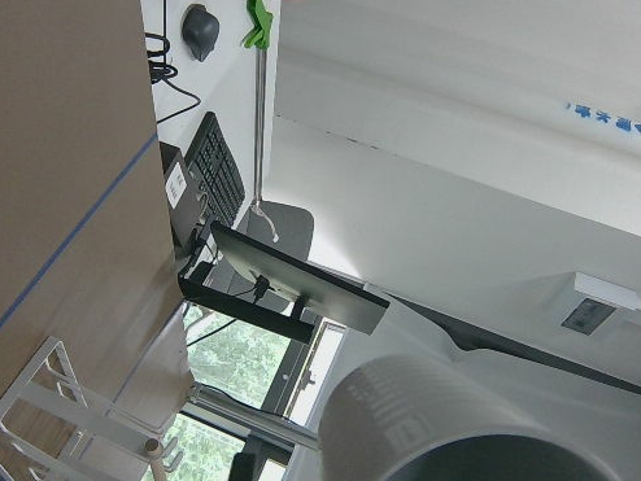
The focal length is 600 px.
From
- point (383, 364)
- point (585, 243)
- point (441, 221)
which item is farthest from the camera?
point (441, 221)

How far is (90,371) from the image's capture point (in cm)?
80.1

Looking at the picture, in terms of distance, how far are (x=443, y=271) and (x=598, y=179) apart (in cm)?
75.5

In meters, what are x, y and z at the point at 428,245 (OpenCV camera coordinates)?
(0.471, 0.022, 2.669)

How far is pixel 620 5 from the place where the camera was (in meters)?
2.32

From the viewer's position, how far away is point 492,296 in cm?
278.5

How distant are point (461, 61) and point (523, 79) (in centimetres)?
26.9

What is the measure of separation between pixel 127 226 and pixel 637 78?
242.0cm

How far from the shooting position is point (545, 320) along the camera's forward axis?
9.148ft

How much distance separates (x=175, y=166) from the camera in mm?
925

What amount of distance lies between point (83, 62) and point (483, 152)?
203.2 cm

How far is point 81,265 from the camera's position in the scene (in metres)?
0.67

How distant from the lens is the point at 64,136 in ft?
1.81

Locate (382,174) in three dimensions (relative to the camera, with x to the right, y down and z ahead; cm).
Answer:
(24.5, -26.5, 242.6)

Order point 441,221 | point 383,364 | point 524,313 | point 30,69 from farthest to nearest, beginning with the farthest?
1. point 524,313
2. point 441,221
3. point 30,69
4. point 383,364

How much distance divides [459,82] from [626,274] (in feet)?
3.21

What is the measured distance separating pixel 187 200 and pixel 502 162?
163.4 cm

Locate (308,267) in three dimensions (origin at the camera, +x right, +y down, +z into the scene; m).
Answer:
(-0.020, 0.043, 0.954)

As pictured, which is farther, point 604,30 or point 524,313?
point 524,313

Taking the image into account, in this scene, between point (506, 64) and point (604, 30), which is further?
point (506, 64)

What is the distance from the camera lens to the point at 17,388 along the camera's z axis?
0.62 metres

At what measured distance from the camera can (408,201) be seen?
2502mm
